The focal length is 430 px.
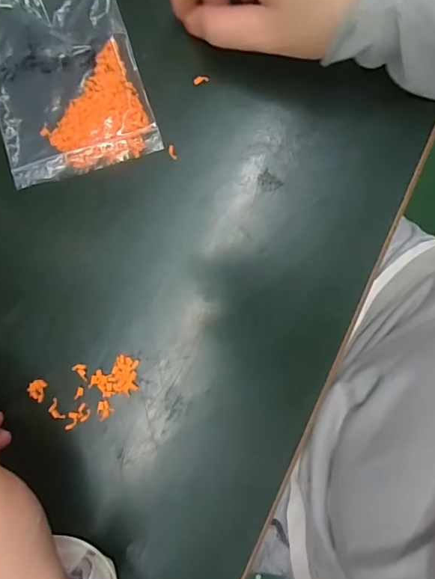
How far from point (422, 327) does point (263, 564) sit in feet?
0.971

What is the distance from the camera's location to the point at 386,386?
0.356 m

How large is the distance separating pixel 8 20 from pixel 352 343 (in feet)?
1.246

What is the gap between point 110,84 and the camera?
0.888ft

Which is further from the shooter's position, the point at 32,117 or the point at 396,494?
the point at 396,494

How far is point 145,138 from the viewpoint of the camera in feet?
0.901

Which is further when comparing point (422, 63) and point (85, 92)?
point (85, 92)

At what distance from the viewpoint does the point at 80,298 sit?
1.199ft

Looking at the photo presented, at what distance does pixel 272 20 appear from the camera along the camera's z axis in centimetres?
22.6

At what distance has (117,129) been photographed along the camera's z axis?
0.878 ft

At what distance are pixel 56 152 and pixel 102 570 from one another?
10.47 inches

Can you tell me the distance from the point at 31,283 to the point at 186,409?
21.8 centimetres

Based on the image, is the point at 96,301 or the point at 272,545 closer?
the point at 96,301

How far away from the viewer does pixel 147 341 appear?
43.0 cm

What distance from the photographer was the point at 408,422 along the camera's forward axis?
1.084 feet

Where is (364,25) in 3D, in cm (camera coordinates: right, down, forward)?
(7.1, -12.9, 21.2)

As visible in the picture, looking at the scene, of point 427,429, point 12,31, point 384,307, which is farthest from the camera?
point 384,307

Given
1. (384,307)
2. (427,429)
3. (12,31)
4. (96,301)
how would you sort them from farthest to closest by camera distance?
(384,307) > (96,301) > (427,429) > (12,31)

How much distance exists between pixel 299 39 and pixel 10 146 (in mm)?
187

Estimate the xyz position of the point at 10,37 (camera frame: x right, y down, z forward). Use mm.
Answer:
(-133, -162, 266)

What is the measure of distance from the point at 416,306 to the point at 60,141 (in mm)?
339

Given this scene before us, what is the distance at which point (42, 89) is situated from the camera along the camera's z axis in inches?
10.65

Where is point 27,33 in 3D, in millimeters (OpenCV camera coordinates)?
(-122, -165, 266)
